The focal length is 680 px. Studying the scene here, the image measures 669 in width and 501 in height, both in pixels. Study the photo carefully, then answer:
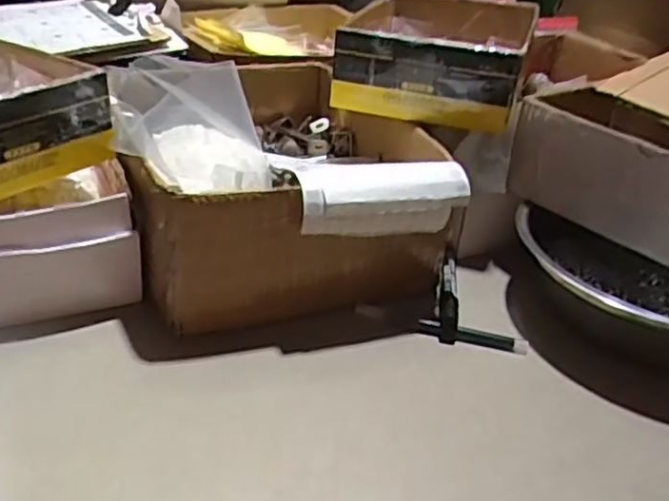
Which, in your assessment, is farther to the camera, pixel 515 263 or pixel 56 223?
pixel 515 263

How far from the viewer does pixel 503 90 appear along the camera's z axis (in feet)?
2.13

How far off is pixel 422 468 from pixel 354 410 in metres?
0.07

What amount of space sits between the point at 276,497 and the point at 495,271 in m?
0.37

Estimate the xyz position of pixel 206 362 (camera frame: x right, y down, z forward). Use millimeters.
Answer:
(-97, 85, 509)

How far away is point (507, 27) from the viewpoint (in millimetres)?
894

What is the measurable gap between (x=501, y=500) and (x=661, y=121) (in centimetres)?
42.3

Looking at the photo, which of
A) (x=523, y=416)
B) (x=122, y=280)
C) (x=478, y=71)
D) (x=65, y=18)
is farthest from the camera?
(x=65, y=18)

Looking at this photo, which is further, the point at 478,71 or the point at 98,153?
the point at 478,71

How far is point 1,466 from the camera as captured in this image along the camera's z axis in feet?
1.28

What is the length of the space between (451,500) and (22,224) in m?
0.36

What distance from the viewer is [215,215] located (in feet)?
1.59

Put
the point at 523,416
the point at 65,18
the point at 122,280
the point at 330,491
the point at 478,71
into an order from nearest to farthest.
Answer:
the point at 330,491
the point at 523,416
the point at 122,280
the point at 478,71
the point at 65,18

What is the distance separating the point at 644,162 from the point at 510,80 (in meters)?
0.14

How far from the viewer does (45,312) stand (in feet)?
1.76

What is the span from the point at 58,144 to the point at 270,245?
0.19 m

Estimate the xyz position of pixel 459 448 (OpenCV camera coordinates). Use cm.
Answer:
(8.4, 13.3, 45.8)

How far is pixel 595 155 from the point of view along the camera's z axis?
602 millimetres

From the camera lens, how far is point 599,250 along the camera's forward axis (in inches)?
25.05

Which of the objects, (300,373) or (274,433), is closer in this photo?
(274,433)

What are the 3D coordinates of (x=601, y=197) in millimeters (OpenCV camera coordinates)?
(237, -47, 610)

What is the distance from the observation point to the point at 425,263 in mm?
620

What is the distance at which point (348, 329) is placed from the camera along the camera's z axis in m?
0.60
